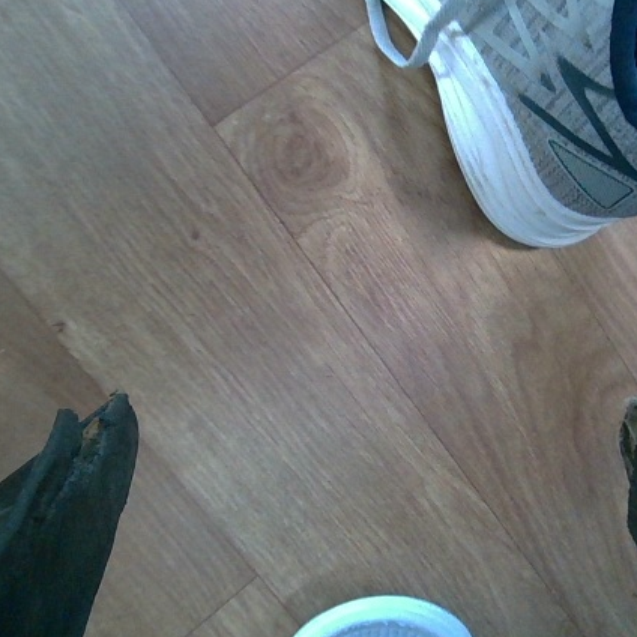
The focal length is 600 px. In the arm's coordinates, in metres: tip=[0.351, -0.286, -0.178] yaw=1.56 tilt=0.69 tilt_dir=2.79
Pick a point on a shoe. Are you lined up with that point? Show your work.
Shoe: at (383, 619)
Where the gripper would land if lowered straight down: (233, 382)
Gap right in the image ≈ 0.068 m
Gap up in the image ≈ -0.103 m
Image right, in the arm's axes = (cos(yaw), sin(yaw)) = (cos(1.56), sin(1.56)) = (0.011, 1.000)
Image up, in the arm's axes = (-sin(yaw), cos(yaw)) = (-1.000, 0.011)
Move = gap right · image right + gap up · image up = 0.068 · (0.011, 1.000) + (-0.103) · (-1.000, 0.011) = (0.104, 0.067) m
Goal = tip + move = (0.351, -0.286) + (0.104, 0.067) = (0.455, -0.219) m
Distance to move = √(0.104² + 0.067²) = 0.124 m
Lined up (within 0.02 m)? 0.124 ≥ 0.02, so no
